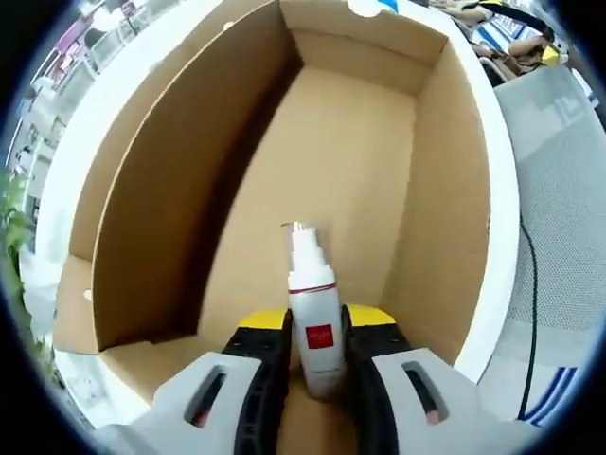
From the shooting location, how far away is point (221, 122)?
11.8cm

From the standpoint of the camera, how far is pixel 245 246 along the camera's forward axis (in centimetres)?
13.8

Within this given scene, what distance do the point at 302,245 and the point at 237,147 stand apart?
96 mm

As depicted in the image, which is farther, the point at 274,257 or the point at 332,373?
the point at 274,257

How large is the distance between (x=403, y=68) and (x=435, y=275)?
0.601 ft

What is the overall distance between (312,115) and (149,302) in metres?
0.192

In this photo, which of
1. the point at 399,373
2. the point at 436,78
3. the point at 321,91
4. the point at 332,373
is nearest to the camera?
the point at 399,373

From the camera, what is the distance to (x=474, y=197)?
0.064m

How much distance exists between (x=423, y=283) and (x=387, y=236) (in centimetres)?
5.8

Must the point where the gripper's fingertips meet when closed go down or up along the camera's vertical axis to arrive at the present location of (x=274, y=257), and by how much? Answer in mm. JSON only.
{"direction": "up", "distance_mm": 24}

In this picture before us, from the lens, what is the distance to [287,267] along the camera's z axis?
136 millimetres

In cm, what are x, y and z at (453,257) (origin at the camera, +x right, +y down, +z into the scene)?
(6.2, 1.7, 7.1)

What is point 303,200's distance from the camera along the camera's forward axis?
14.5cm

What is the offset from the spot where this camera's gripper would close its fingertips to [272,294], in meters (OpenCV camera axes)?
(-0.025, 0.003, 0.008)

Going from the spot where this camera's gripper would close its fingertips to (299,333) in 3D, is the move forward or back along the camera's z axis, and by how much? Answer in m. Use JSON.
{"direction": "back", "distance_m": 0.030}

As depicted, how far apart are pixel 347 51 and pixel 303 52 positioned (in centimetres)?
4.6

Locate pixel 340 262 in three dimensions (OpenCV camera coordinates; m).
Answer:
(0.020, 0.030, 0.137)

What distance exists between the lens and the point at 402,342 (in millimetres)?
65

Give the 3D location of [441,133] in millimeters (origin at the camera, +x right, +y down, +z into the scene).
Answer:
(87, -57, 104)

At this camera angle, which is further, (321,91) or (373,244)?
(321,91)

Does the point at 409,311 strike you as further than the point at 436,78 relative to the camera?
No

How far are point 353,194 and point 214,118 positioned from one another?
11.3 cm

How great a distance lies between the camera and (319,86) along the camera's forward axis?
0.167 m

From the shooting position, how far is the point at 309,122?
15.8 centimetres

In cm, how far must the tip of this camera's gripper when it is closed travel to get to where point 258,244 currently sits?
5.0

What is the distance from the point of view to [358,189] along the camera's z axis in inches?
5.78

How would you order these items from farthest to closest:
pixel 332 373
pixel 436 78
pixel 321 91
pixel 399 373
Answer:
pixel 321 91 > pixel 436 78 > pixel 332 373 > pixel 399 373
